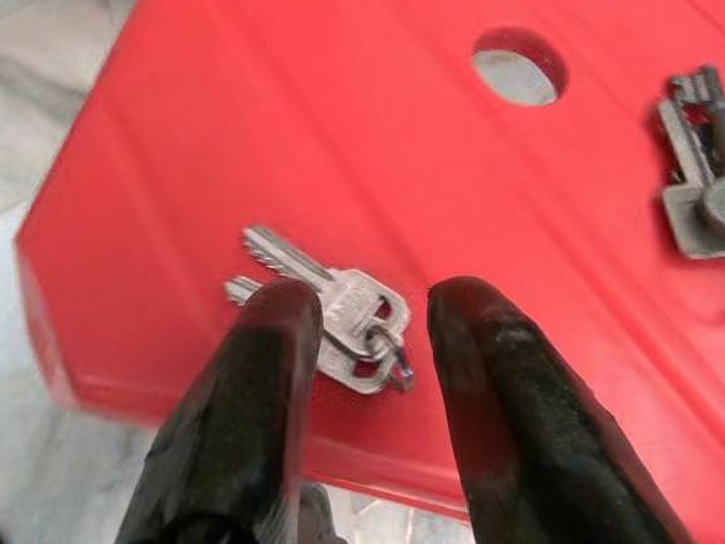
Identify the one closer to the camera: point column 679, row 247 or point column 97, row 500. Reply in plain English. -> Comparing point column 679, row 247 and point column 97, row 500, the smaller distance from the camera belongs to point column 679, row 247.
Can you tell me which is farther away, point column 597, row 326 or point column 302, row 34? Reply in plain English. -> In terms of distance to the camera, between point column 597, row 326 and point column 302, row 34 the larger belongs to point column 302, row 34.
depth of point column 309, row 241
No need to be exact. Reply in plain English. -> The distance between the camera and point column 309, row 241 comes out to 14 cm.
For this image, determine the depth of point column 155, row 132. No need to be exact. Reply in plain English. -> The depth at point column 155, row 132 is 15 cm.
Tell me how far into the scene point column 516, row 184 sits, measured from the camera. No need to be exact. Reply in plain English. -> Point column 516, row 184 sits 15 cm from the camera.
